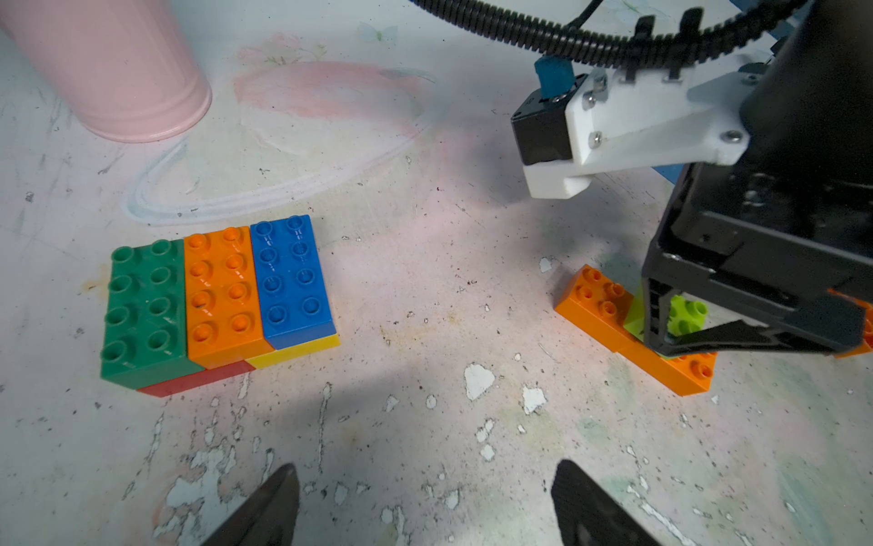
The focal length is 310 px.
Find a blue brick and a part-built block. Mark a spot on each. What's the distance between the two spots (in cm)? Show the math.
Blue brick: pixel (292, 292), depth ~ 15.5 cm
Part-built block: pixel (210, 376), depth ~ 16.0 cm
Offset in the image plane ~ 6.1 cm
Depth offset = 16.0 - 15.5 = 0.5 cm
Distance = sqrt(offset in the image plane**2 + depth offset**2) = sqrt(6.1**2 + 0.5**2) = 6.1 cm
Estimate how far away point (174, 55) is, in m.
0.213
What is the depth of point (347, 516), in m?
0.152
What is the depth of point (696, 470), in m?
0.182
